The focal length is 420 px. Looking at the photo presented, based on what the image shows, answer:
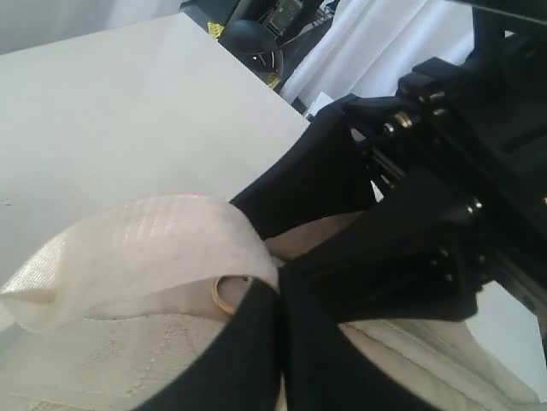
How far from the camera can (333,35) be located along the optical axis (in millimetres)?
1863

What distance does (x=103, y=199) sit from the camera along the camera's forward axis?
1.284 ft

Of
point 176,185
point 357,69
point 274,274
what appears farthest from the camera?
point 357,69

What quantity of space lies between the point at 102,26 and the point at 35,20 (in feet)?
0.450

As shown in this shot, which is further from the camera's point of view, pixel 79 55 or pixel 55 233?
pixel 79 55

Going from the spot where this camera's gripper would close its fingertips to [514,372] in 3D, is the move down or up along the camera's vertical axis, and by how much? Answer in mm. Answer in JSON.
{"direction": "down", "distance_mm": 211}

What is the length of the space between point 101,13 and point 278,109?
28.9 centimetres

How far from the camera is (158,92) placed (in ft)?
1.773

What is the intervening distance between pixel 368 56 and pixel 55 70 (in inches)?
65.17

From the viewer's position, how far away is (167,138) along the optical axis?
49.2 cm

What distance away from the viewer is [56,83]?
1.500 feet

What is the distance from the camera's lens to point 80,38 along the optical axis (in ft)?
1.734

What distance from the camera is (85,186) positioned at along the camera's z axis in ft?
1.279

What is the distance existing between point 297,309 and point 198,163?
0.414 metres

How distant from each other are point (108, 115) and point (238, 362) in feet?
1.458

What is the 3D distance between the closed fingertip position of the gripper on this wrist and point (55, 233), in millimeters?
287

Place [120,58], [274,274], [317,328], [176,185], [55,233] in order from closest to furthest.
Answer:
[317,328] → [274,274] → [55,233] → [176,185] → [120,58]

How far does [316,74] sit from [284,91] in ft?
0.588

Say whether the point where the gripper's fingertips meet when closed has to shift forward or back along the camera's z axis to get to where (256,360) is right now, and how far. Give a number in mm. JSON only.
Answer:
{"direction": "back", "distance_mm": 46}

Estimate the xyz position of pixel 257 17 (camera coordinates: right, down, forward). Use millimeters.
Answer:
(-75, -872, 2188)

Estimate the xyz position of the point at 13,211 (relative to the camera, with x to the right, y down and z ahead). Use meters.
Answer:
(-0.206, 0.020, 0.339)

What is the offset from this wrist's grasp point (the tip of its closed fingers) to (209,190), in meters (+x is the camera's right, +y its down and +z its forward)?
(-0.072, -0.027, 0.352)

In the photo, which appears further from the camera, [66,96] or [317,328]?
[66,96]

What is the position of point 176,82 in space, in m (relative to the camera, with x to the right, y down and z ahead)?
(-0.131, -0.142, 0.577)

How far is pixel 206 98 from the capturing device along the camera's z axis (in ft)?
1.939

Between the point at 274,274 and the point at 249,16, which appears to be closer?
the point at 274,274

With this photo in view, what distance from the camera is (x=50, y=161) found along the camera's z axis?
1.276 feet
